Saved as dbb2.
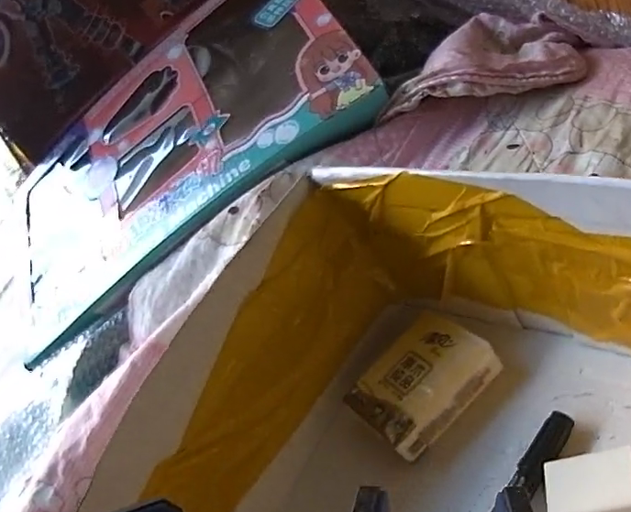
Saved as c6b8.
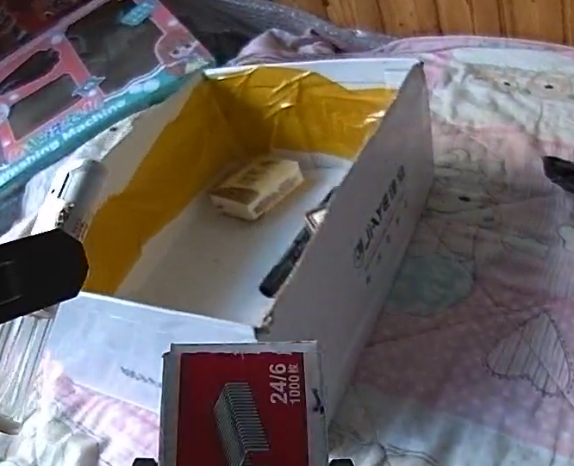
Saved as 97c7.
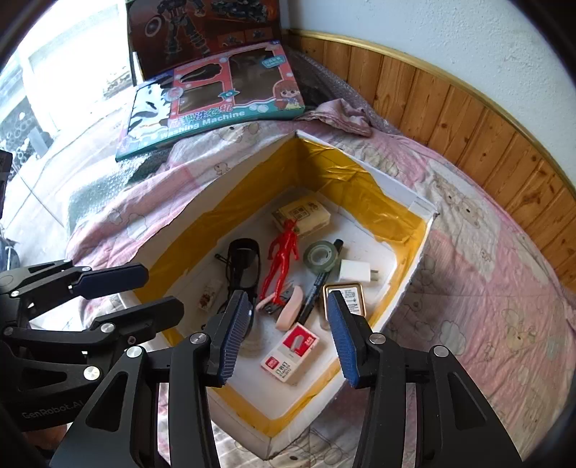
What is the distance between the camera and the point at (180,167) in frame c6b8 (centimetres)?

I'd say 51.3 cm.

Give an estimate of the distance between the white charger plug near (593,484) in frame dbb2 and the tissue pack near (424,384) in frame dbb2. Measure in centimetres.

Roughly 10.6 cm.

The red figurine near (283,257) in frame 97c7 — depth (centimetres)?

It's 28.8 cm away.

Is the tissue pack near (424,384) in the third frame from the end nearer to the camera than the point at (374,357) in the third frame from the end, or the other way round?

It looks like the tissue pack near (424,384) in the third frame from the end is nearer.

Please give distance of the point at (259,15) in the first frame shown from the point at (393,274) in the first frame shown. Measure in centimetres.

Close to 38.7 cm.

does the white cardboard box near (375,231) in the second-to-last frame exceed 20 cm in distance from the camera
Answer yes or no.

yes

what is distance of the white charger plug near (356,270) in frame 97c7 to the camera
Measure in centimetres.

Somewhere near 29.0 cm.

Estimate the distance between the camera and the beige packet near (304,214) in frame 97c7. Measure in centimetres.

Maybe 33.0 cm.

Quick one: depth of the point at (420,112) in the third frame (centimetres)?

About 41.1 cm from the camera.

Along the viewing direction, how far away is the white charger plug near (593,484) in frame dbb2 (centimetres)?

Approximately 20.5 cm.

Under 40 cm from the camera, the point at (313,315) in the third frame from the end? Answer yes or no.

yes

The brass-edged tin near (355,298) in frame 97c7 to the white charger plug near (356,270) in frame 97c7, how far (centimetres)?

~6.0 cm

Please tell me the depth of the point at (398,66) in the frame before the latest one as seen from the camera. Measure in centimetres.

43.7 cm from the camera.

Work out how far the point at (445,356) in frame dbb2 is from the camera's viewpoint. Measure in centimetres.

About 29.2 cm.

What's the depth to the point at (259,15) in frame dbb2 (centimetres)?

The depth is 58.6 cm.

